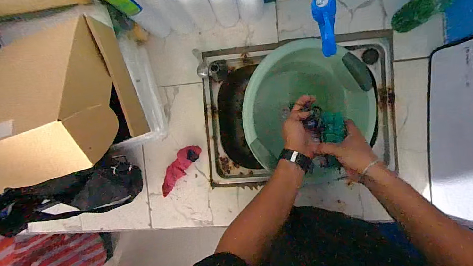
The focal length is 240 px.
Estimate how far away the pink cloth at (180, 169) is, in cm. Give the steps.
Opposite edges: (198, 146), (162, 193)
Real span ≈ 16.3 cm
Span in the image = √((198 - 162)² + (193 - 146)²) = 59 px
Depth = focal length · real span / span in the image = 240 · 16.3 / 59 = 66.3 cm
